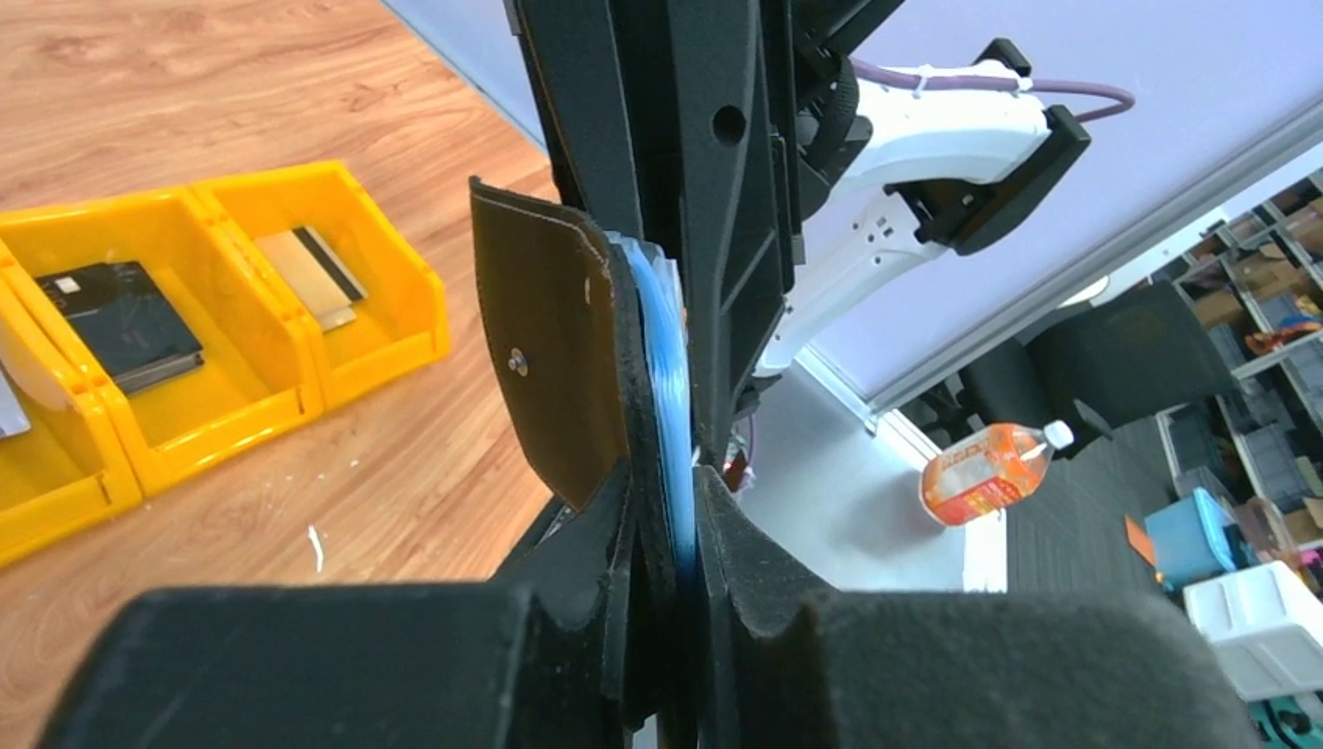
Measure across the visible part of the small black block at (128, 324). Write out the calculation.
Actual size ≈ 9.3 cm
Edges: (84, 266), (169, 378)
Size in pixels = sqrt((169 - 84)^2 + (378 - 266)^2) = 141 px
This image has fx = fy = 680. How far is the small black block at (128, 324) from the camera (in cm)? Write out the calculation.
Depth = focal length * actual size / size in pixels = 680 * 9.3 / 141 = 44.9 cm
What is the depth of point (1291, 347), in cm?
426.8
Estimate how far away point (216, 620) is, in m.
0.033
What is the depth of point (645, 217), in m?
0.163
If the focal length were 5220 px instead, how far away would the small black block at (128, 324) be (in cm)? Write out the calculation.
Depth = focal length * actual size / size in pixels = 5220 * 9.3 / 141 = 344.3 cm
